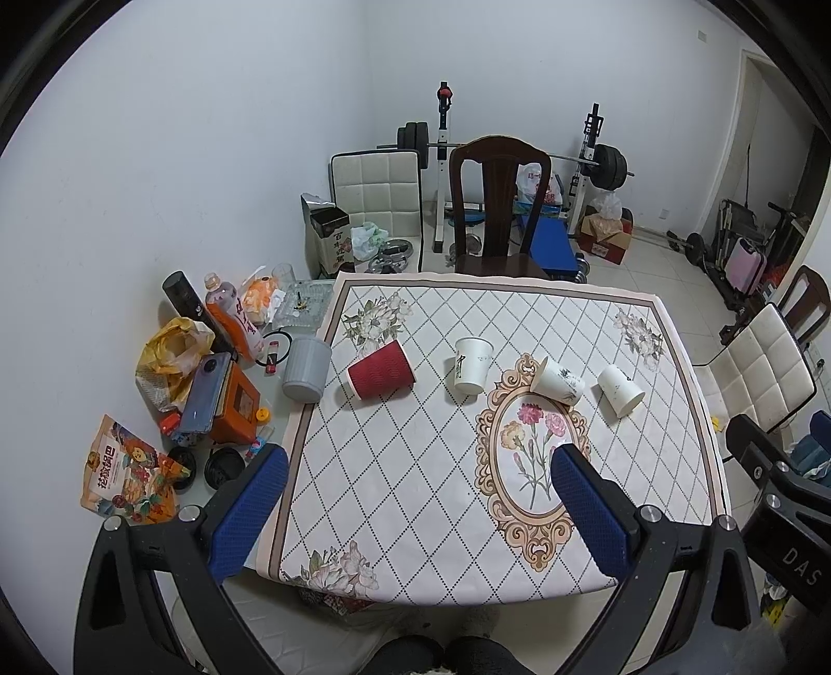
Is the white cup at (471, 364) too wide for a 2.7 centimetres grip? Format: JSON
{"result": true}
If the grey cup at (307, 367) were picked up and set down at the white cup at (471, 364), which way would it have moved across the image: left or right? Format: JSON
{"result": "right"}
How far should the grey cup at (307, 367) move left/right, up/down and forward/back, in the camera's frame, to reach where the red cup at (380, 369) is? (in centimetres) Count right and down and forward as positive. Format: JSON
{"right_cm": 13.4, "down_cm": 0.2, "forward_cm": -1.0}
